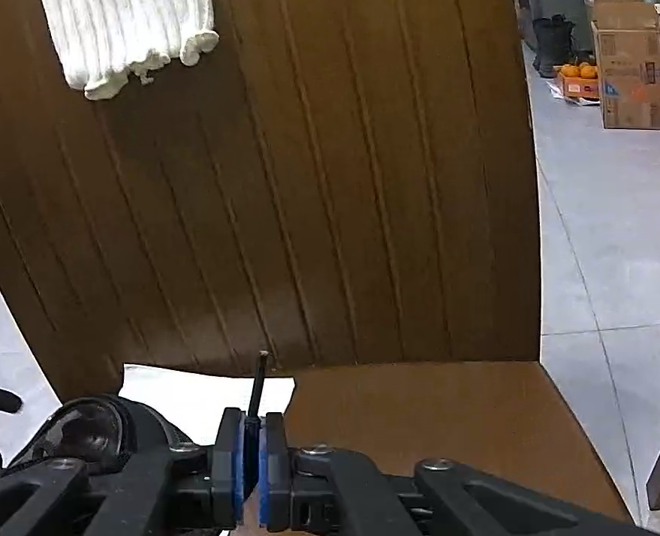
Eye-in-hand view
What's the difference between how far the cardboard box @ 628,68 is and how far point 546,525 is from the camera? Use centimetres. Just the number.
141.3
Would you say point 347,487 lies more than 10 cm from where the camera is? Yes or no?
No.
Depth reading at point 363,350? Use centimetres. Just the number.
38.0
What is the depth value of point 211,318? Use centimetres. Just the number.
37.0
